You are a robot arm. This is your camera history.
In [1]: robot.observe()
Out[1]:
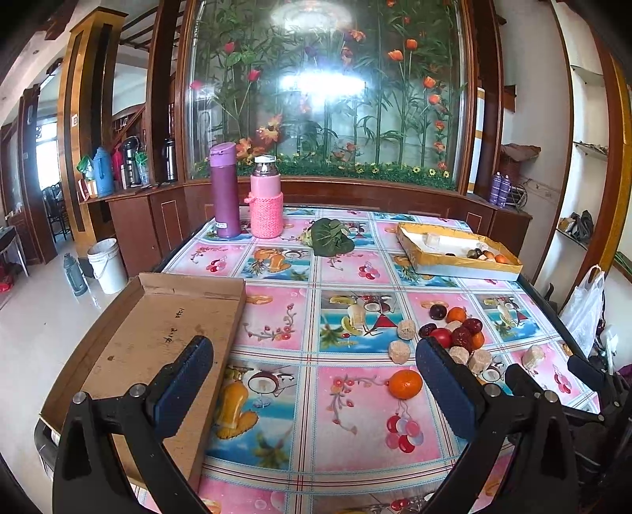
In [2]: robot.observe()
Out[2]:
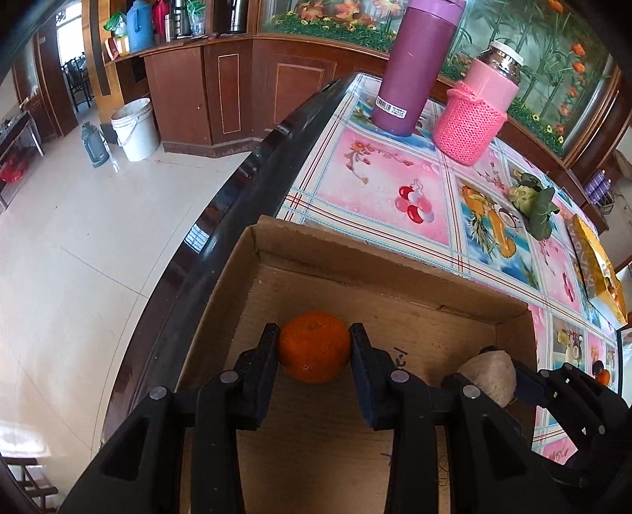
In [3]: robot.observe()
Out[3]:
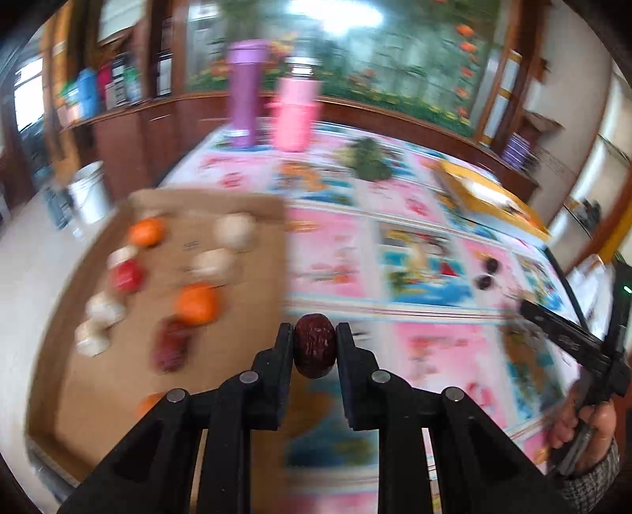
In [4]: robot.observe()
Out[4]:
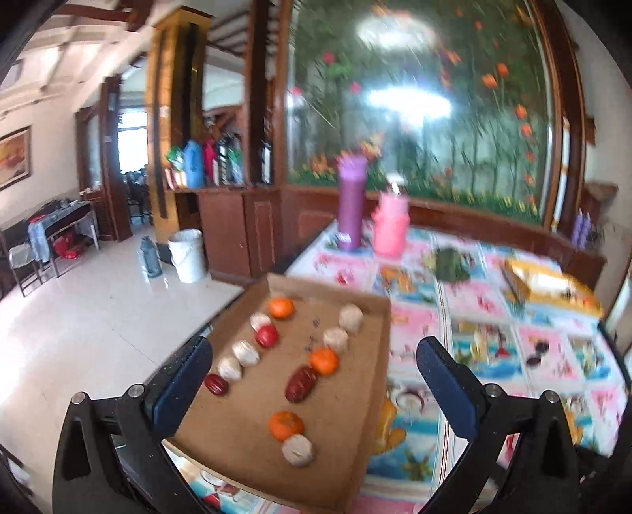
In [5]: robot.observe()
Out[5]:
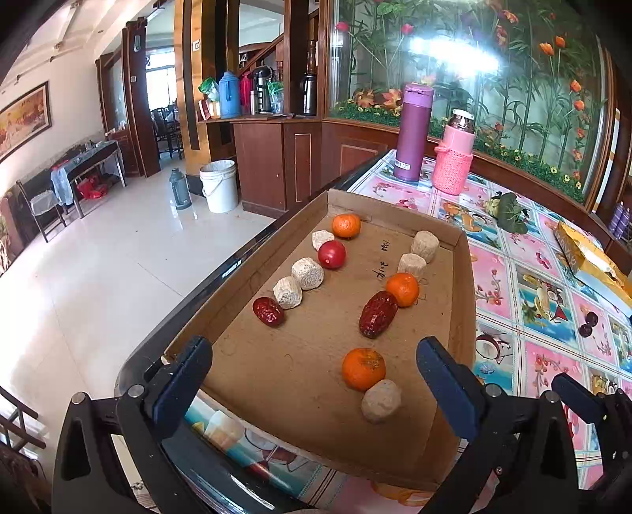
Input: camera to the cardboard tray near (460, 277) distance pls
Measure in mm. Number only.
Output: 241
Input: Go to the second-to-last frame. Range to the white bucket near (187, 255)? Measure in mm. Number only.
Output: 1725
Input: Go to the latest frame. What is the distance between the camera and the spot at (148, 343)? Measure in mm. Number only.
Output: 185
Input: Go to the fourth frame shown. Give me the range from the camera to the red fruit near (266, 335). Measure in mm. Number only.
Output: 292
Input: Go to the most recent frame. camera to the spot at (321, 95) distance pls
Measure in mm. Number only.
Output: 1209
